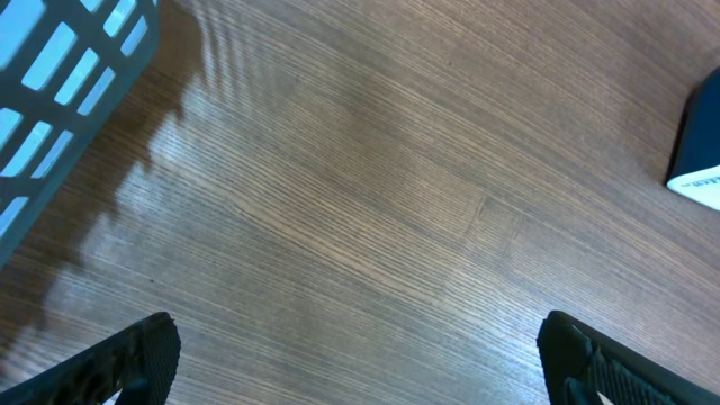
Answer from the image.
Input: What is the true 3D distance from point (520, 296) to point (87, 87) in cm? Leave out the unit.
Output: 31
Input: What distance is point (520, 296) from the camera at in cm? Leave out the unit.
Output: 28
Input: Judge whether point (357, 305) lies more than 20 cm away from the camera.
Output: Yes.
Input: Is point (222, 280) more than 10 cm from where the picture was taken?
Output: Yes.
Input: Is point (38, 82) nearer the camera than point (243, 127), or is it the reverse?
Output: point (38, 82)
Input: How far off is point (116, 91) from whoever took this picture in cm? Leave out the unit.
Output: 21
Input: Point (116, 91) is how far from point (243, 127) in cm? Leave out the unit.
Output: 7
